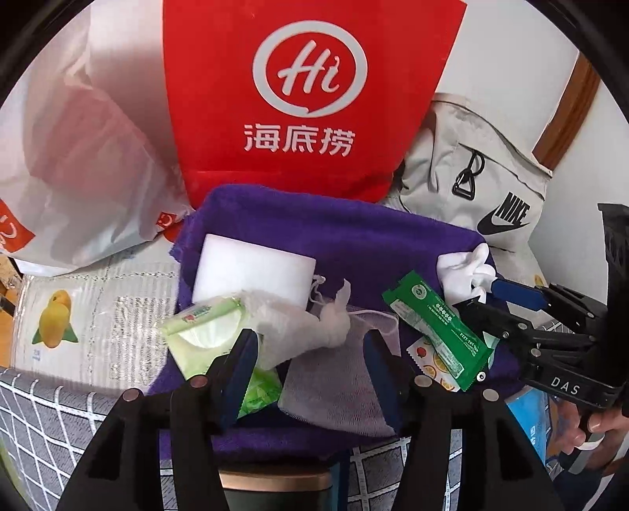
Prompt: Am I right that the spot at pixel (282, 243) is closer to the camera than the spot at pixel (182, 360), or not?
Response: No

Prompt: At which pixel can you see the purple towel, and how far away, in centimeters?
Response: (315, 232), 24.1 cm

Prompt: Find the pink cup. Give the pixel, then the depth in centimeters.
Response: Not in frame

